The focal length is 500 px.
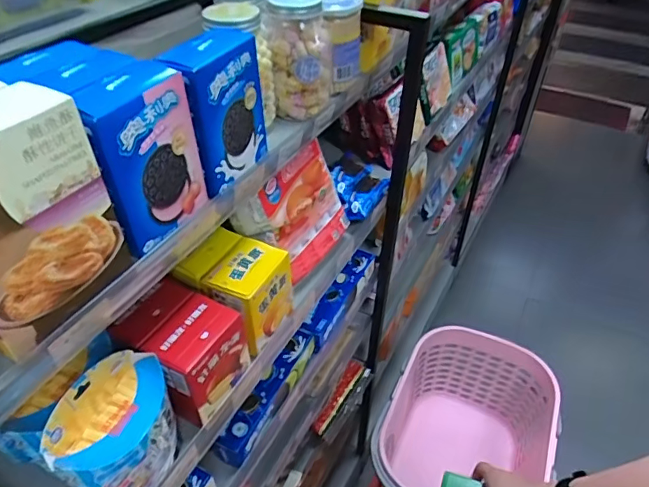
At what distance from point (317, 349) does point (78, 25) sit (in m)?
0.59

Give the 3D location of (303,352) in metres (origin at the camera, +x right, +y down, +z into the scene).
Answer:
(-0.032, 0.171, 0.777)

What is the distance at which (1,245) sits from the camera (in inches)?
12.21

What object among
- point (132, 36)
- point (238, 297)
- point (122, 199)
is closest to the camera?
point (122, 199)

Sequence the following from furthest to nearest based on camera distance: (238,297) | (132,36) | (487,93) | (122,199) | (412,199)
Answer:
(487,93)
(412,199)
(132,36)
(238,297)
(122,199)

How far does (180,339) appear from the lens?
0.49 meters

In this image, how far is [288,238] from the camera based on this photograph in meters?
0.63

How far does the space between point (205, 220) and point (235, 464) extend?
369 millimetres

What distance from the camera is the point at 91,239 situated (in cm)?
36.9

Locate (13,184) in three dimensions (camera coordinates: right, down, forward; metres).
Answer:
(-0.191, -0.036, 0.304)

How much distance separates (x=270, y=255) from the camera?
1.880 feet

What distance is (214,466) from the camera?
66.9cm

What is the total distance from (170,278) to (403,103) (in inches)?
17.95

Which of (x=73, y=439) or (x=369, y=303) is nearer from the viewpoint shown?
(x=73, y=439)

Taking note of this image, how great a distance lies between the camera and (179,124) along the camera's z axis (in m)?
0.42

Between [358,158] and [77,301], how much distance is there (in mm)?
565

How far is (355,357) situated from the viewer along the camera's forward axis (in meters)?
1.25

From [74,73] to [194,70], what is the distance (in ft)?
0.31

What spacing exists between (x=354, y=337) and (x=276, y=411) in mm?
359

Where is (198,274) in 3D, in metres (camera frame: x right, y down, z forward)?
(-0.142, 0.035, 0.561)

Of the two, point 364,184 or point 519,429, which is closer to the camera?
point 364,184

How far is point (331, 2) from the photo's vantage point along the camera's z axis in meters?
0.60
